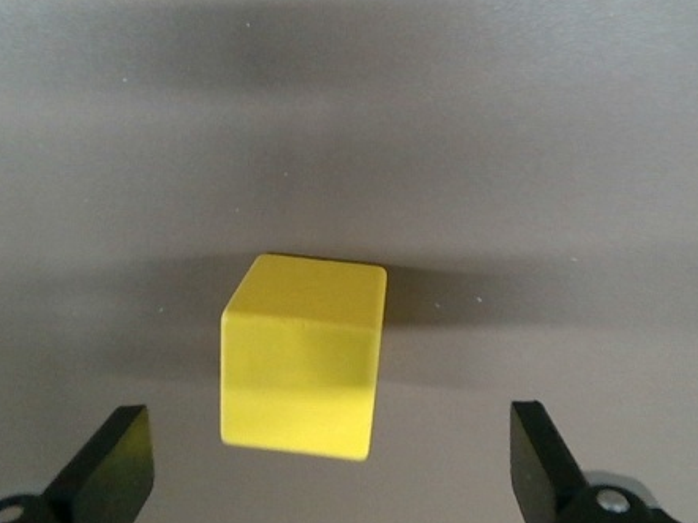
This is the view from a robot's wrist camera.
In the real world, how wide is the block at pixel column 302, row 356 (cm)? The block at pixel column 302, row 356: about 5 cm.
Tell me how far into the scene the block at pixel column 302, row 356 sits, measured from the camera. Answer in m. It's 0.20 m away.
